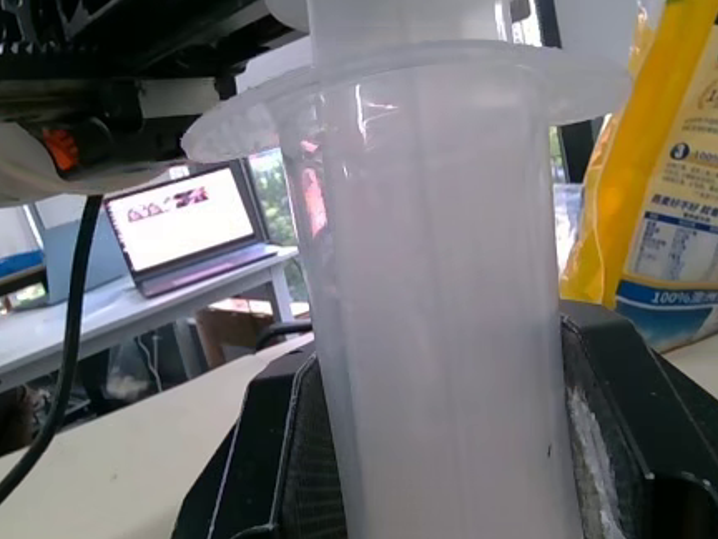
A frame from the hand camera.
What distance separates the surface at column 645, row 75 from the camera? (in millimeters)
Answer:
288
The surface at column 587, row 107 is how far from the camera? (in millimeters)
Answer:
88
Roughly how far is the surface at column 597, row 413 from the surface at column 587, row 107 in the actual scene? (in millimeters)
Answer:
42
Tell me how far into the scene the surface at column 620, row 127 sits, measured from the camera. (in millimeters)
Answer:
297
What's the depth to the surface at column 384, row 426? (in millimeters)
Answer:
78
